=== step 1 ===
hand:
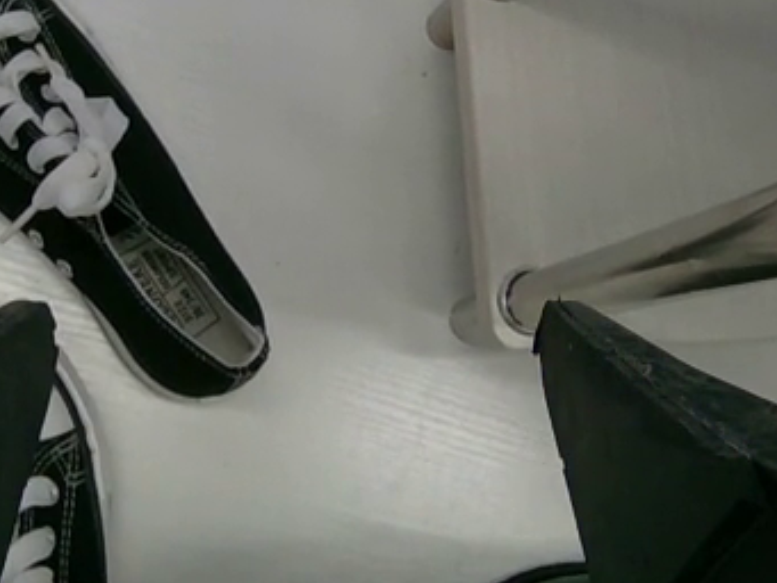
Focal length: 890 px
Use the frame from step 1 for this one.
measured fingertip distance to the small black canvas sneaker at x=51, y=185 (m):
0.201
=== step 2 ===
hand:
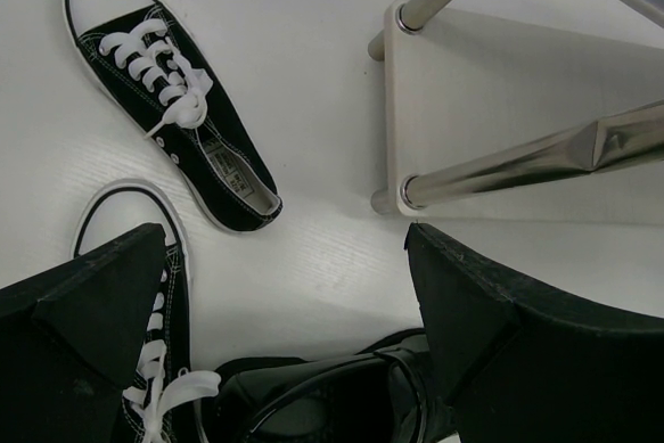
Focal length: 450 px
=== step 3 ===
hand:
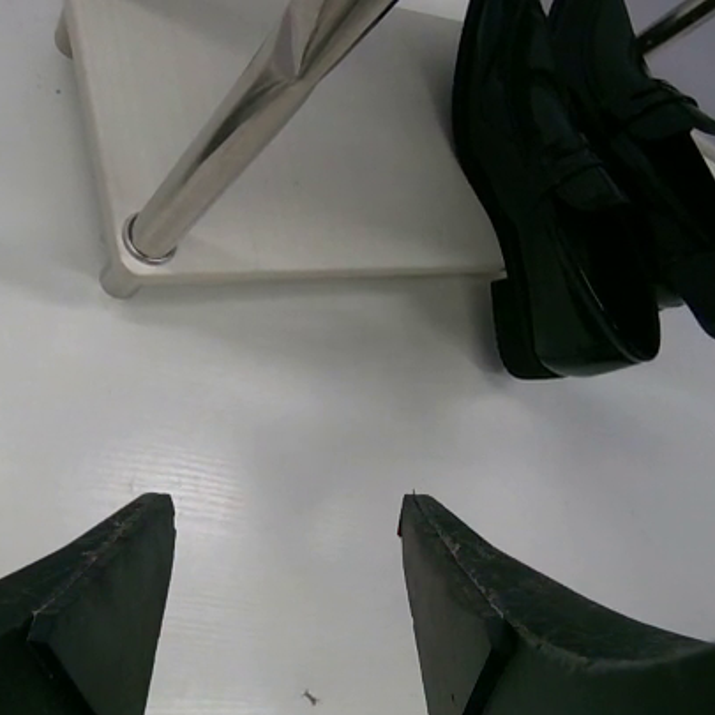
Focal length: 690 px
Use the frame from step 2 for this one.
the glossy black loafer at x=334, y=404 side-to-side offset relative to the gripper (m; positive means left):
-0.031
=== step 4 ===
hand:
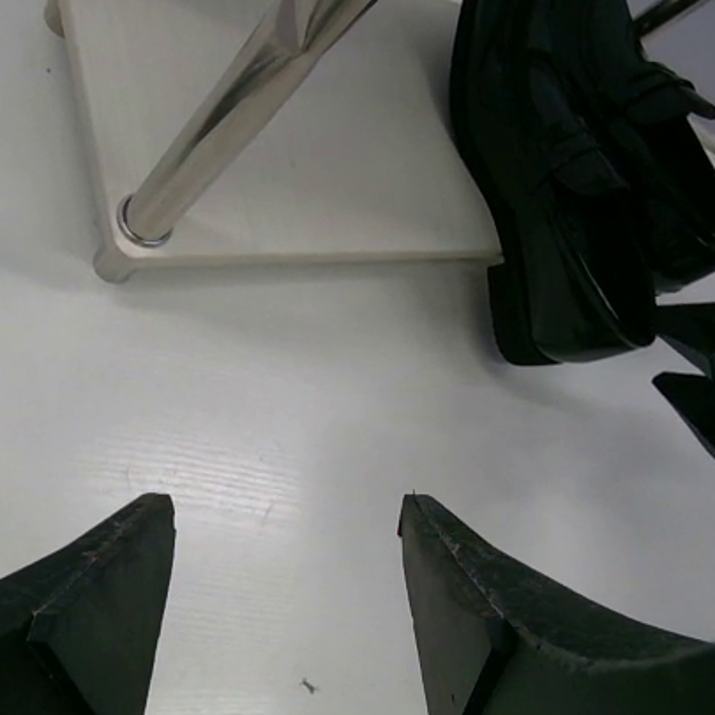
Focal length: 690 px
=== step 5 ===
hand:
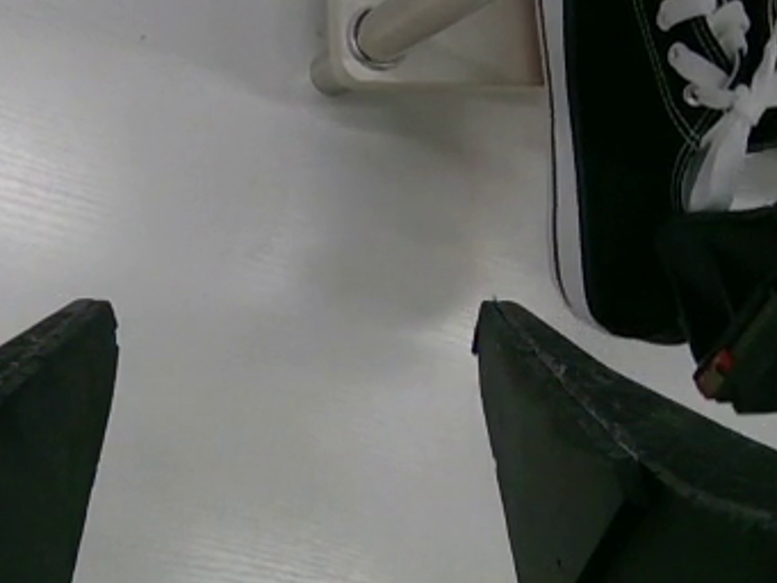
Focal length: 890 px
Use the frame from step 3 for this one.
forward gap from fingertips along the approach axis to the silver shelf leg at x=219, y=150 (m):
0.186
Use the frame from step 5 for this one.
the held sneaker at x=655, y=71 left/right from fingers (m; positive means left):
-0.148
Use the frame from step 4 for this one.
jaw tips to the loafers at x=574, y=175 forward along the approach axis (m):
0.331
